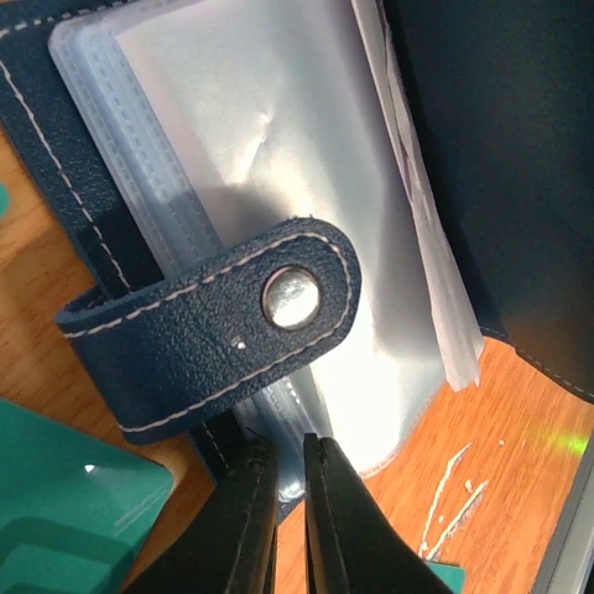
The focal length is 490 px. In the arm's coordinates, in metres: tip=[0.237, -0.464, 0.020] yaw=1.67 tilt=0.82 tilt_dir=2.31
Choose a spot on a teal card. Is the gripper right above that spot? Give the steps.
Teal card: pixel (15, 501)
Going straight down, the gripper lands at: (291, 465)
Error right in the picture: about -0.046 m
Error up in the picture: about 0.003 m
Picture right, in the arm's axes = (cos(yaw), sin(yaw)) = (cos(1.67), sin(1.67)) = (-0.099, 0.995)
Picture up, in the arm's axes = (-sin(yaw), cos(yaw)) = (-0.995, -0.099)
Move = error right * picture right + error up * picture up = -0.046 * (-0.099, 0.995) + 0.003 * (-0.995, -0.099) = (0.002, -0.046) m
Goal = tip + move = (0.237, -0.464) + (0.002, -0.046) = (0.239, -0.510) m
Distance to move = sqrt(0.002^2 + (-0.046)^2) = 0.046 m
Lined up (within 0.02 m)? 0.046 >= 0.02, so no
